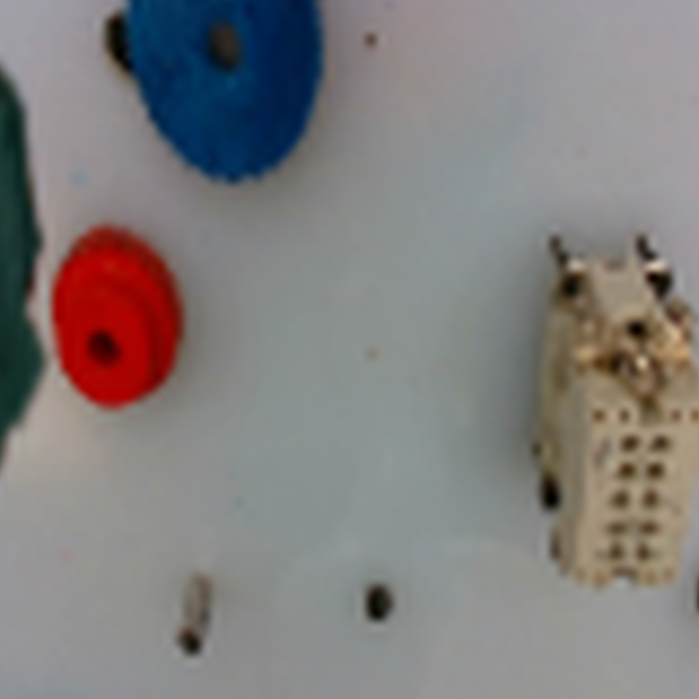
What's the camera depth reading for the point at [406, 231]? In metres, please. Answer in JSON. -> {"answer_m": 0.269}
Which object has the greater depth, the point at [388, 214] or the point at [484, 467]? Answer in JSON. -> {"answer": "point at [484, 467]"}
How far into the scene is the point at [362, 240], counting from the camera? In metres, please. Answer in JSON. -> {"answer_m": 0.269}
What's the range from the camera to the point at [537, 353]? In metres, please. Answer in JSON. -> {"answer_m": 0.283}
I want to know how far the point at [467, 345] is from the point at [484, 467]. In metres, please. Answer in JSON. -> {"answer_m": 0.063}
